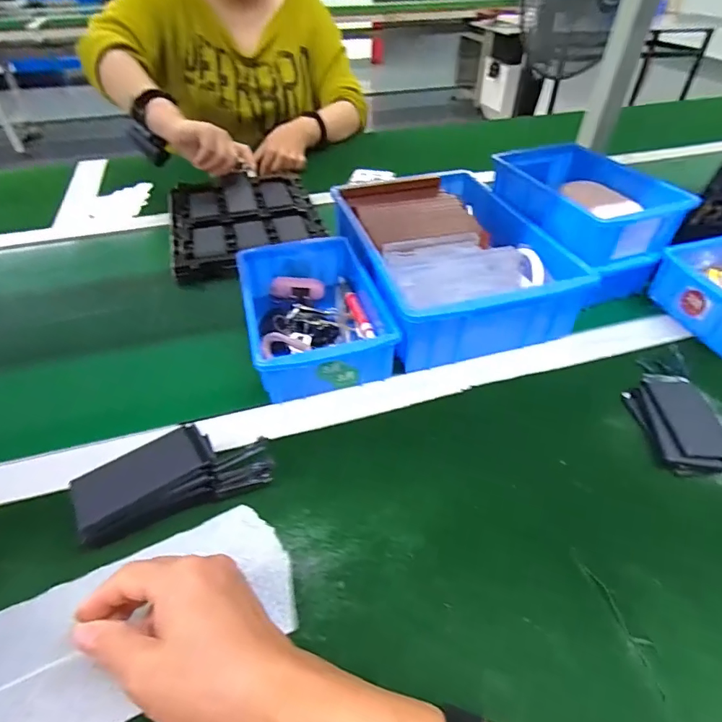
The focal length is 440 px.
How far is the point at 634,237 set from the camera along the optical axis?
463 millimetres

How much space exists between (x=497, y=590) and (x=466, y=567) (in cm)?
2.3

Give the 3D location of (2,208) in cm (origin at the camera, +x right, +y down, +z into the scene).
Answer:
(-83.7, -35.7, 102.5)

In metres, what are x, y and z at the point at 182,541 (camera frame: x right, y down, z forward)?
(-0.135, 0.136, 0.332)

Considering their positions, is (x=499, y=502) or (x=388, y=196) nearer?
(x=499, y=502)

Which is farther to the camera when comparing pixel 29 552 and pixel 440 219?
pixel 440 219

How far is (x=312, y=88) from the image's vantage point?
36.97 inches

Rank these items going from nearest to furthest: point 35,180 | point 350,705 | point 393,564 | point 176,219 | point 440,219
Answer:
point 350,705 → point 393,564 → point 440,219 → point 176,219 → point 35,180

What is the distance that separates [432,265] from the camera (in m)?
0.451

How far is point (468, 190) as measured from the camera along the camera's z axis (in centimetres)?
59.7

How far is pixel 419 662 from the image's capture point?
0.270 meters

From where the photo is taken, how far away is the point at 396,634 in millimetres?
279

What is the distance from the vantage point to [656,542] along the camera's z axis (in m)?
0.318

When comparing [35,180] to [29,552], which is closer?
[29,552]

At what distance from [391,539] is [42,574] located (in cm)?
25.1

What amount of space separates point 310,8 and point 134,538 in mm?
972

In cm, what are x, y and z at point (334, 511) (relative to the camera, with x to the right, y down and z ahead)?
(-2.1, 11.9, 34.6)

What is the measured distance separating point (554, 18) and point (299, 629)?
55.71 inches

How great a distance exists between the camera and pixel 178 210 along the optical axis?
0.670 meters

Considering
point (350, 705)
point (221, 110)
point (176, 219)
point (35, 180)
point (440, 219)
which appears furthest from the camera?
point (35, 180)

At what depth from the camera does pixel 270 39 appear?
0.861 m

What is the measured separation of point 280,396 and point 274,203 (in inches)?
15.57

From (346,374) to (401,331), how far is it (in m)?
0.066
